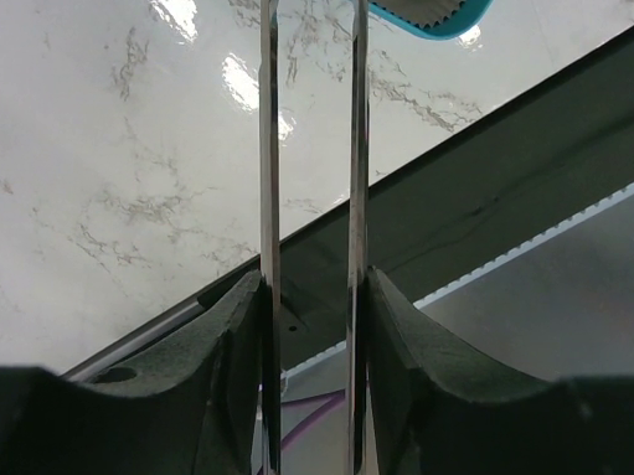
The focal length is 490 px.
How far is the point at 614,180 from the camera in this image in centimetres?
35.6

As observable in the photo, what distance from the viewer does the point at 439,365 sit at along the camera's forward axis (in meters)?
0.08

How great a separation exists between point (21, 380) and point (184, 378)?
3.3 centimetres

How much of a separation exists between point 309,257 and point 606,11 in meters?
0.24

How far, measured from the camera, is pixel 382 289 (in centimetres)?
12.0

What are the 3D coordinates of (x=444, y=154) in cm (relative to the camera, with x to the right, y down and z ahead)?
(8.5, -5.5, 32.1)

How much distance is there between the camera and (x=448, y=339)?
0.09 m

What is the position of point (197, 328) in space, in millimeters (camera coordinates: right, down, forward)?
(-23, 18, 97)

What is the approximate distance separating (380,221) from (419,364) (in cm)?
27.5

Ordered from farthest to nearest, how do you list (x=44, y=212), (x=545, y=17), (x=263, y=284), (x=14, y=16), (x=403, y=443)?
(x=44, y=212)
(x=545, y=17)
(x=14, y=16)
(x=263, y=284)
(x=403, y=443)

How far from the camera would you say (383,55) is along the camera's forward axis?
0.896ft

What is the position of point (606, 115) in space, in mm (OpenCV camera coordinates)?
(194, -81, 319)

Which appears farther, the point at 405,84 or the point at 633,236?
the point at 633,236

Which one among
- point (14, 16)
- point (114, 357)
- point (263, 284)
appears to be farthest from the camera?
point (114, 357)

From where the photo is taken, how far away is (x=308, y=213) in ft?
1.11

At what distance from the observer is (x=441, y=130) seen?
311 millimetres

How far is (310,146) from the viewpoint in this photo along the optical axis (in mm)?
304

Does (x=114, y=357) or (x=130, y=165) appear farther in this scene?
(x=114, y=357)

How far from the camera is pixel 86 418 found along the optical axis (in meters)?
0.04

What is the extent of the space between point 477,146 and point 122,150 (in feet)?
0.74

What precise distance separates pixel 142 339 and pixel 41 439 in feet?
1.23

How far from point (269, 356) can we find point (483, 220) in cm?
26.8

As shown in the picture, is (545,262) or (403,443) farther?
(545,262)
